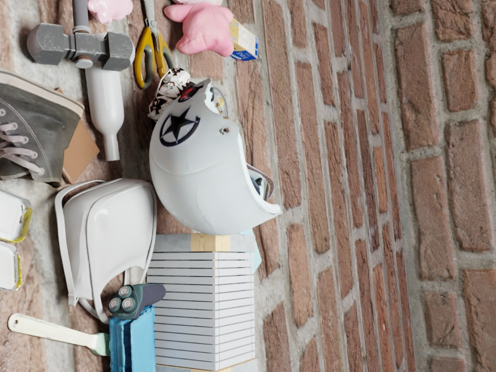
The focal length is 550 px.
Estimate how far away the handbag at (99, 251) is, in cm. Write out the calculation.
Edge pixels: (105, 181), (105, 323)
Real size: about 21.5 cm
Size in the image = 323 - 181 = 142 px
Depth = focal length * real size / size in the image = 550 * 21.5 / 142 = 83.3 cm
